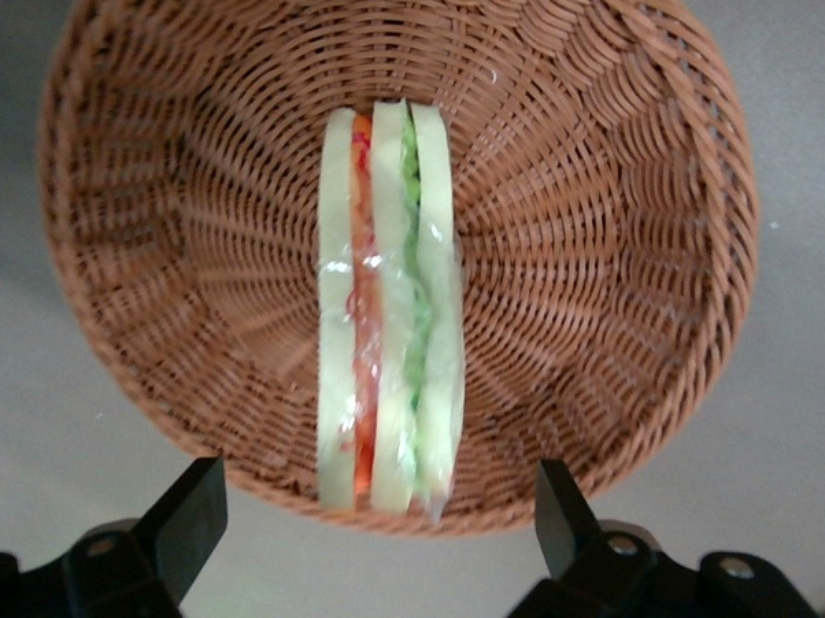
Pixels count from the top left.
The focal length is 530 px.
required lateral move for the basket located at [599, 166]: Right
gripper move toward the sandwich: Right by 0.0 cm, up by 4.3 cm, forward by 3.1 cm
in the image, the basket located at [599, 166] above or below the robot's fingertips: Above
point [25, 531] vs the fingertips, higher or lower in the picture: Lower
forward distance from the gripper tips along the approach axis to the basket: 7.9 cm
